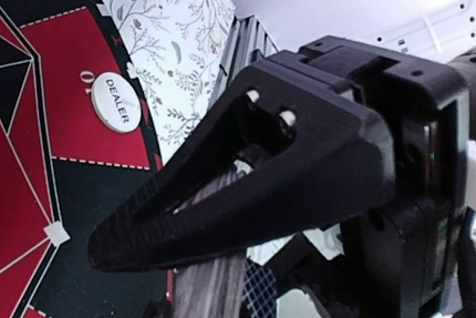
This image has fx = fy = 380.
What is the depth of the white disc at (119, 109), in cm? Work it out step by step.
Real size: about 4.7 cm
Endpoints: (98, 76), (133, 129)
Apparent size = sqrt((133 - 98)^2 + (129 - 76)^2) = 64 px
Distance = focal length * real size / apparent size = 380 * 4.7 / 64 = 27.9 cm
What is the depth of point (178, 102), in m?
0.355
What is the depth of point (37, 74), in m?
0.223
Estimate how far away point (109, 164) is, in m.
0.250
